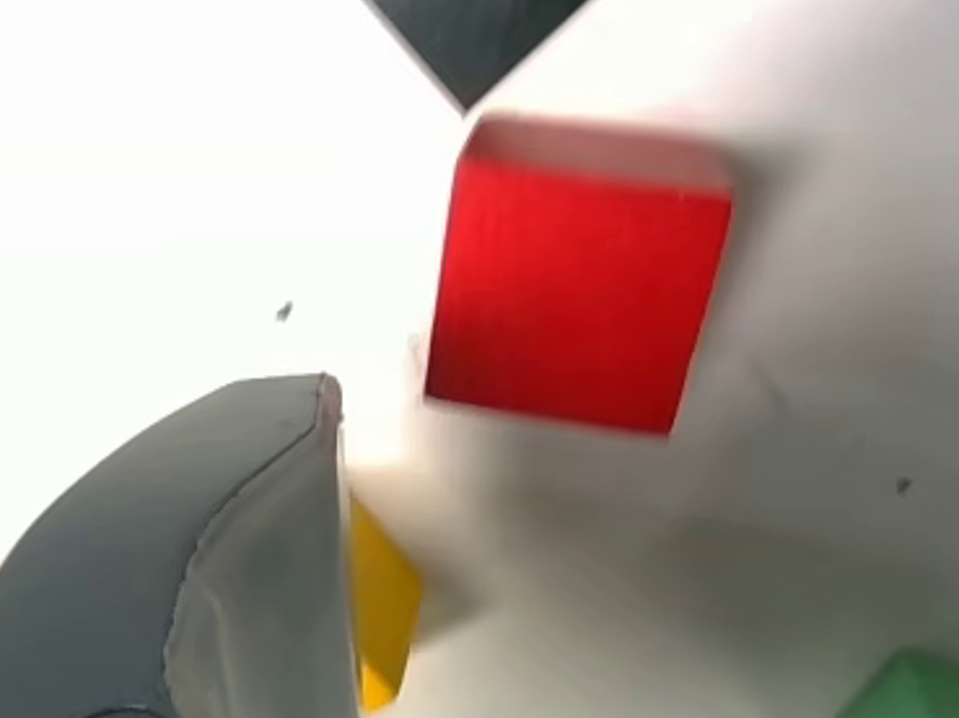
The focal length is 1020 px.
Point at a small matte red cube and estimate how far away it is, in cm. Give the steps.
Location: (587, 231)
Edge pixels: (443, 251), (710, 293)
Size in pixels = √((710 − 443)² + (293 − 251)²) = 270 px
Physical size ≈ 4.0 cm
Distance = focal length × physical size / size in pixels = 1020 × 4.0 / 270 = 15.1 cm
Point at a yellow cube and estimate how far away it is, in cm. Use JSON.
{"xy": [384, 579], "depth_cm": 22.1}
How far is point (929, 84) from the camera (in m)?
0.16
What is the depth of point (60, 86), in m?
0.20
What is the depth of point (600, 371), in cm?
15.9
